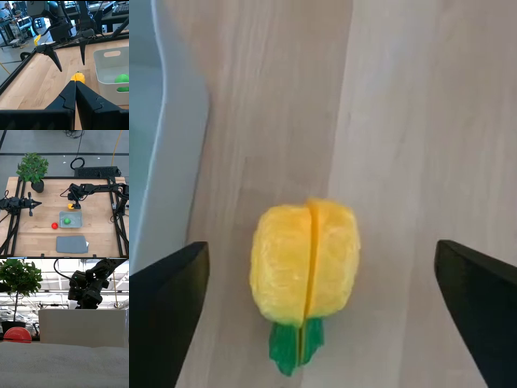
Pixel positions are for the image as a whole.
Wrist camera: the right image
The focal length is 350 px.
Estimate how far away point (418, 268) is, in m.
0.17
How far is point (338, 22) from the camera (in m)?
0.20
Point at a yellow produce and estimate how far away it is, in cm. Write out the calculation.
Position in the image: (306, 262)
Endpoints: (249, 282), (351, 291)
Size in the image = √((351 - 249)² + (291 - 282)²) = 102 px
Real size ≈ 4.3 cm
Distance = focal length × real size / size in the image = 350 × 4.3 / 102 = 14.8 cm
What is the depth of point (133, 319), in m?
0.07
